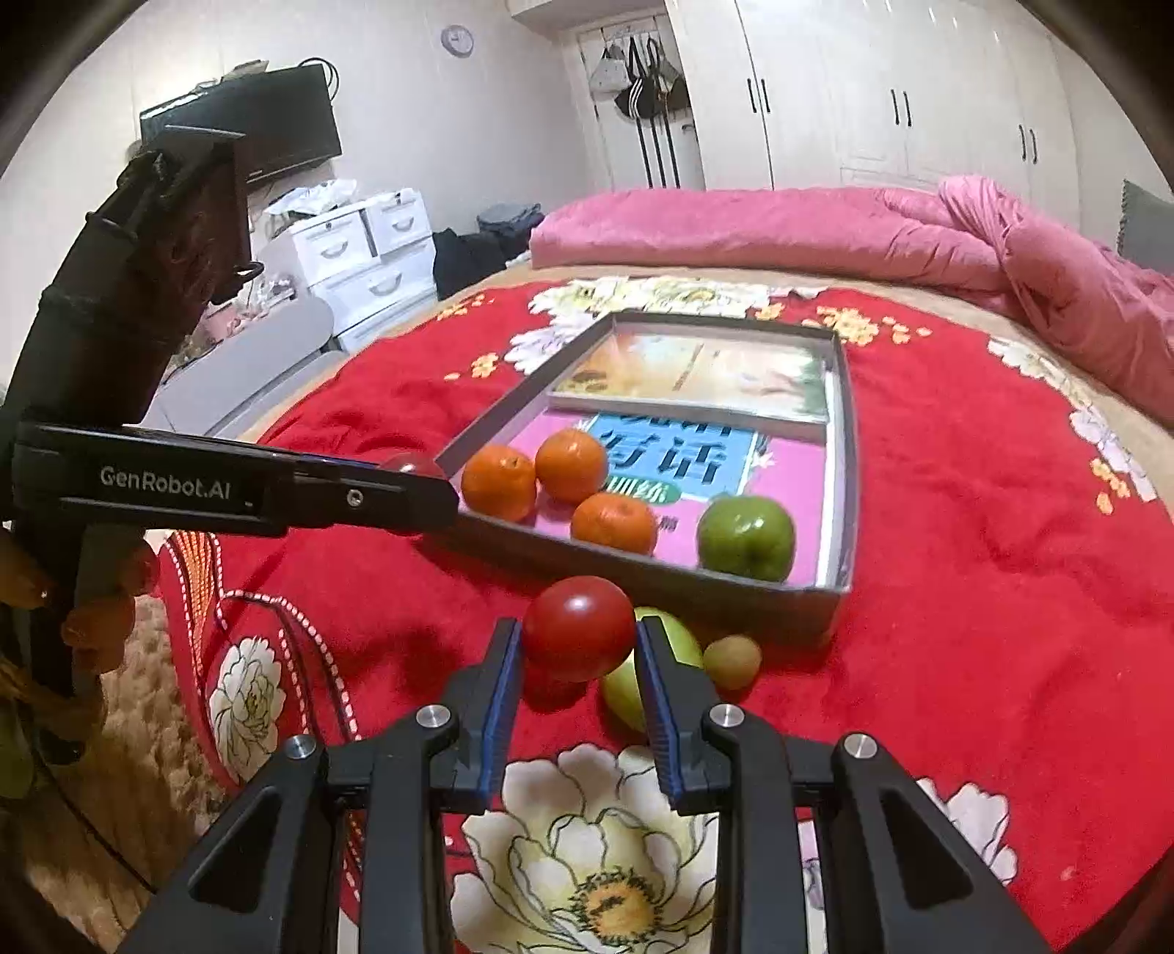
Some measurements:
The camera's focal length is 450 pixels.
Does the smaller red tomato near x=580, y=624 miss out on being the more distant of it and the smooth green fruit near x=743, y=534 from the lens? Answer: Yes.
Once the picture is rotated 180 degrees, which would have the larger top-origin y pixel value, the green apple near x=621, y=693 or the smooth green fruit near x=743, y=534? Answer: The smooth green fruit.
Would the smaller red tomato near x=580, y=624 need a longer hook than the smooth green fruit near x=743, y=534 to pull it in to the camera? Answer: No.
